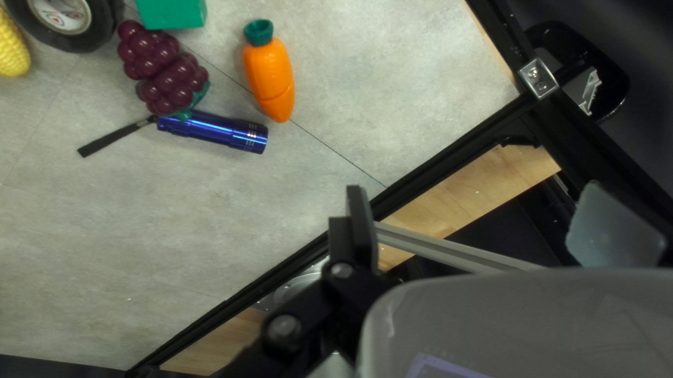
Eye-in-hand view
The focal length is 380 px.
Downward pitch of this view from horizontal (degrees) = 43
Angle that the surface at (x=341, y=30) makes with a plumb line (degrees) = 90
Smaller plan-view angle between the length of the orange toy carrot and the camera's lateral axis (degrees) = 82
